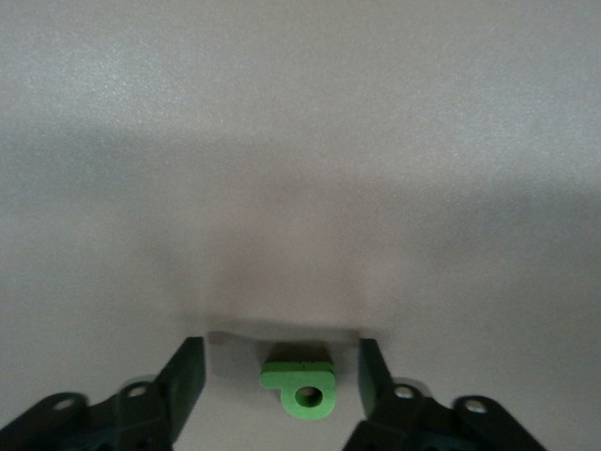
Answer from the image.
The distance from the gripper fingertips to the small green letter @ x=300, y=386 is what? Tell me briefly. About 1.5cm from the small green letter @ x=300, y=386.
